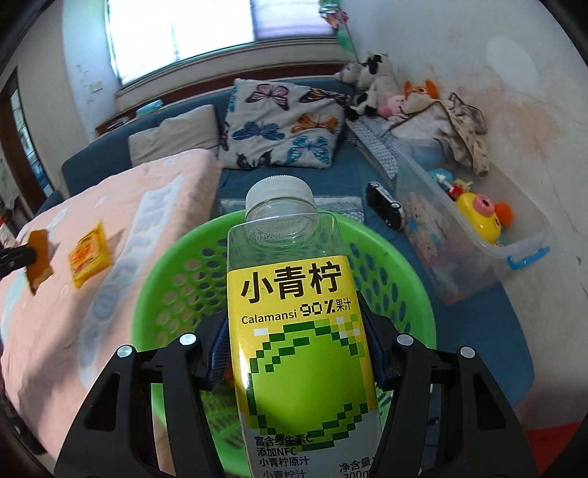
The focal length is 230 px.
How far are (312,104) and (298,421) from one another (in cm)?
115.3

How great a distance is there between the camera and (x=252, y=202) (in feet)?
0.420

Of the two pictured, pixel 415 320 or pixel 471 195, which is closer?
pixel 415 320

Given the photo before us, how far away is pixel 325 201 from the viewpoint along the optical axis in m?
0.790

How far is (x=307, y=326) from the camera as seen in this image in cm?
8.3

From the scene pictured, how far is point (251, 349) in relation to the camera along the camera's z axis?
7.8 centimetres

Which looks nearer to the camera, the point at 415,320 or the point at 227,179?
the point at 415,320

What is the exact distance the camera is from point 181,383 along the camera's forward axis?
2.08 inches

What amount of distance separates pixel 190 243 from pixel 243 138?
36.19 inches

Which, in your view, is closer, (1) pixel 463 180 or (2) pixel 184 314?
(2) pixel 184 314

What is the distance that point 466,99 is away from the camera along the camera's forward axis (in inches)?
19.12

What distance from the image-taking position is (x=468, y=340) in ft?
1.244

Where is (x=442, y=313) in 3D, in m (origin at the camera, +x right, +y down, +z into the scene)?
(0.352, 0.186, 0.443)

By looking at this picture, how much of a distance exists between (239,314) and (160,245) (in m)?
0.253

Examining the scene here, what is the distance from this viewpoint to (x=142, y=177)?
0.441 metres

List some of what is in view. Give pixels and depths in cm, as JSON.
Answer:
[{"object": "green basket", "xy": [176, 265], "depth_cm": 20.7}, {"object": "empty Calamansi juice bottle", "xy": [294, 313], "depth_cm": 8.7}]

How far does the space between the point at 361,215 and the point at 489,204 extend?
1.363ft

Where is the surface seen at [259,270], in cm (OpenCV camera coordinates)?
(-1.6, 1.5, 9.7)
